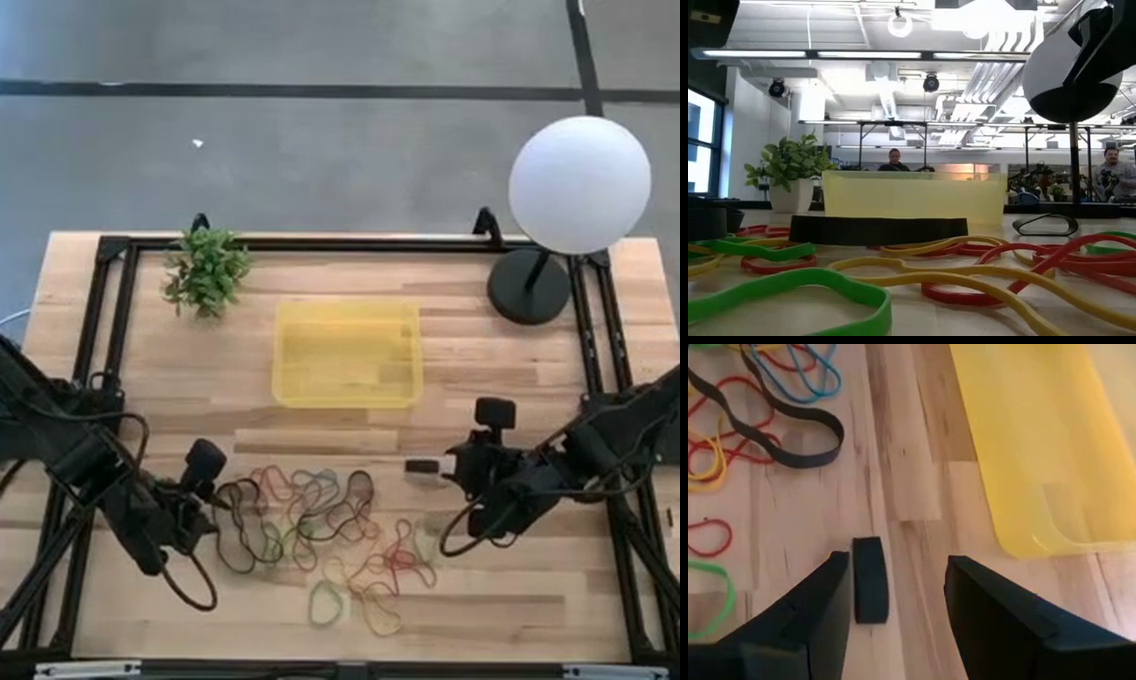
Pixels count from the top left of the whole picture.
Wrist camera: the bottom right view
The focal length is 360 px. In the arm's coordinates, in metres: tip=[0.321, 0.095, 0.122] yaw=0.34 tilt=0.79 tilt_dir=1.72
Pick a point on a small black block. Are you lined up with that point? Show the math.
Small black block: at (870, 579)
Going straight down, the gripper lands at: (844, 613)
Offset right in the image ≈ 0.013 m
Offset up in the image ≈ 0.019 m
Image right, in the arm's axes = (cos(yaw), sin(yaw)) = (cos(0.34), sin(0.34)) = (0.943, 0.333)
Image up, in the arm's axes = (-sin(yaw), cos(yaw)) = (-0.333, 0.943)
Move = offset right × image right + offset up × image up = 0.013 × (0.943, 0.333) + 0.019 × (-0.333, 0.943) = (0.006, 0.022) m
Target = tip + move = (0.321, 0.095) + (0.006, 0.022) = (0.327, 0.117) m
Length of the move = √(0.006² + 0.022²) = 0.023 m
Lined up (within 0.02 m)? 0.023 ≥ 0.02, so no
